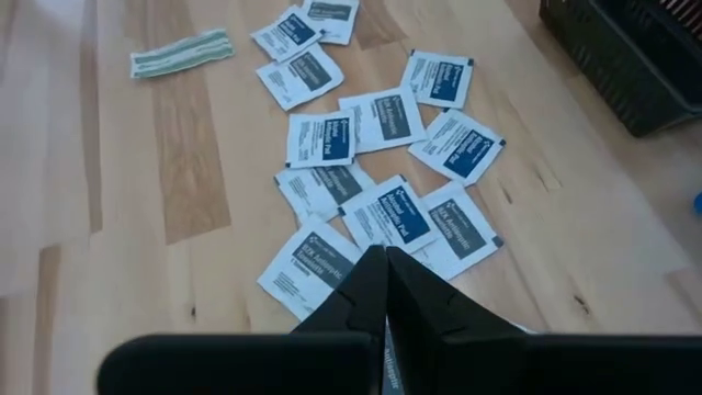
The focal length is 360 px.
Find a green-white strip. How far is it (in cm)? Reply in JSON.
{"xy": [199, 49], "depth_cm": 30.4}
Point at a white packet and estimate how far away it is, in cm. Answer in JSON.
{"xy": [459, 151], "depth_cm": 25.0}
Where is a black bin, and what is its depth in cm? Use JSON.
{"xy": [659, 88], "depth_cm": 20.2}
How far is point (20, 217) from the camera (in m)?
0.255
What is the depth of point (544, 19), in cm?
28.2
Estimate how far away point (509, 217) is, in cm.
22.9
